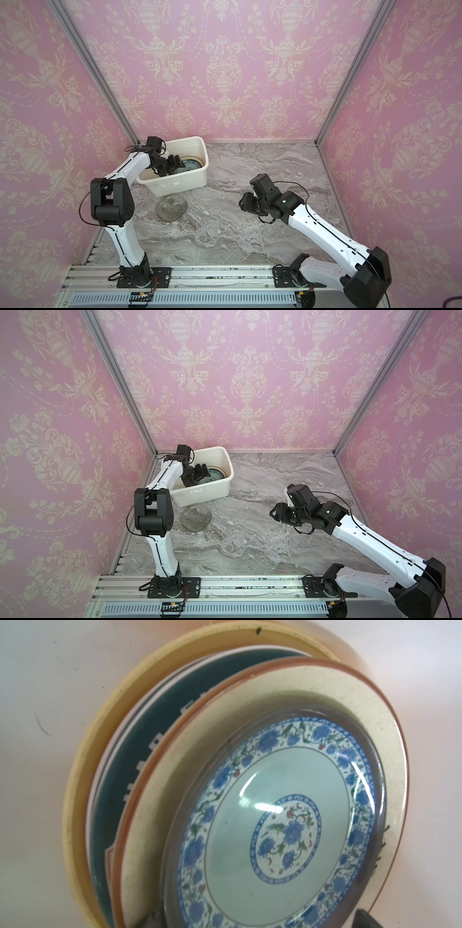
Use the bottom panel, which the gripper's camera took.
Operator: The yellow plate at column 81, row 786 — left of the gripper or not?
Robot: yes
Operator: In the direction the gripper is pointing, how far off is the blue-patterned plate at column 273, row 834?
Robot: Something like 4.0 centimeters.
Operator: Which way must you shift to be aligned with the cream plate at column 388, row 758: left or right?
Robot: Confirmed: right.
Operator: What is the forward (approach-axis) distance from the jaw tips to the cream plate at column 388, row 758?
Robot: 7.1 centimeters ahead.
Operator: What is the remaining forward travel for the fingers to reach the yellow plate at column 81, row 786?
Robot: Approximately 2.1 centimeters.
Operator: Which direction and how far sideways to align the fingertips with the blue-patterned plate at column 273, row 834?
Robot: 1.0 centimeters to the right.
